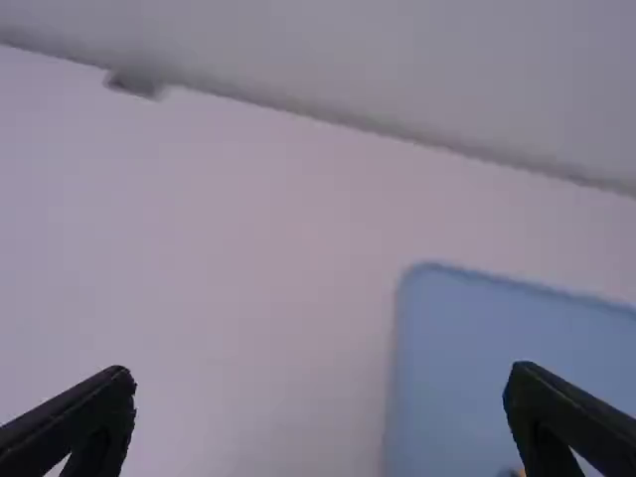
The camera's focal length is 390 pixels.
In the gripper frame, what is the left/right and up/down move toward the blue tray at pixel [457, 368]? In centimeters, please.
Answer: The gripper should go 12.4 centimeters right and 18.3 centimeters down.
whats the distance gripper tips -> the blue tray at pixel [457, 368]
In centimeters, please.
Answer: 29.7 centimeters, roughly.
